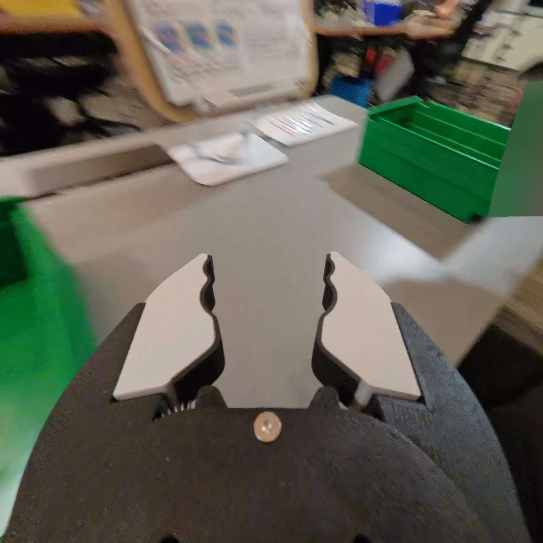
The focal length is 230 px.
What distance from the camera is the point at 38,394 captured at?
22.1 centimetres

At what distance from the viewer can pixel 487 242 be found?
1.333 feet

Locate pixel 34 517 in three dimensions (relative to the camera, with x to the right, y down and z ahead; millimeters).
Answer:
(-43, 45, 42)

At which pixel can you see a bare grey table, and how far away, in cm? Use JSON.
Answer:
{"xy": [264, 223], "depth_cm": 39.9}

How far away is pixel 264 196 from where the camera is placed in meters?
0.447

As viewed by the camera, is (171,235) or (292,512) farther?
(171,235)

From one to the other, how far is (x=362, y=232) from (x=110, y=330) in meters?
0.398

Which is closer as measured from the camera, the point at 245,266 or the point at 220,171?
the point at 245,266

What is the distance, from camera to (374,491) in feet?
0.135

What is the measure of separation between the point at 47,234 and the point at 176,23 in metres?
0.348

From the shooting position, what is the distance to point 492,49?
3.553m

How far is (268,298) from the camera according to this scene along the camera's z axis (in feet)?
1.011

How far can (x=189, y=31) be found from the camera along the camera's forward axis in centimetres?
30.1

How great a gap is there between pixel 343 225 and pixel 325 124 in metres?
0.449

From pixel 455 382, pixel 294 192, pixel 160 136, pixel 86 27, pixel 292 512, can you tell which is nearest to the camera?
pixel 292 512

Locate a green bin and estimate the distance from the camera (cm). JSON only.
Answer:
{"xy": [426, 152], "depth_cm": 42.3}

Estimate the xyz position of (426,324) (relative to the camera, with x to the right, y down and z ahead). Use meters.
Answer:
(0.203, 0.070, 0.299)

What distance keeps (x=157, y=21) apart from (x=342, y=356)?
16.75 inches

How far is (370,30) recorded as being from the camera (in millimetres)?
1942
